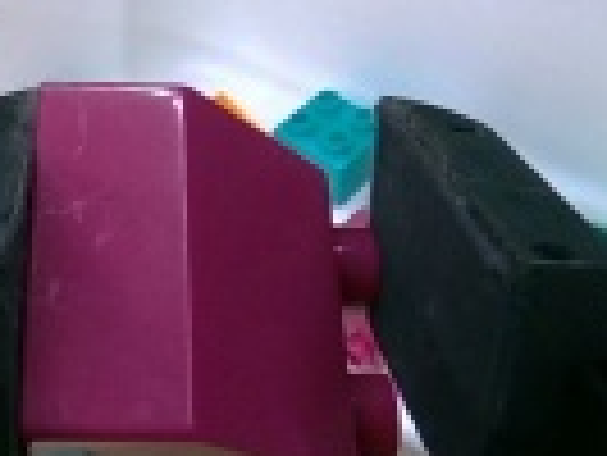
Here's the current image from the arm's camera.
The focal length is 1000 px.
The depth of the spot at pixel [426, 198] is 3.6 in.
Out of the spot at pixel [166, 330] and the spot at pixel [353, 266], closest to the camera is the spot at pixel [166, 330].
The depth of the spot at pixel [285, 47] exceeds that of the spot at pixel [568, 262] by 12.3 in.
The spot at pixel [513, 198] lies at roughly 3.4 in from the camera.
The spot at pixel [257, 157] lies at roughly 3.9 in from the camera.
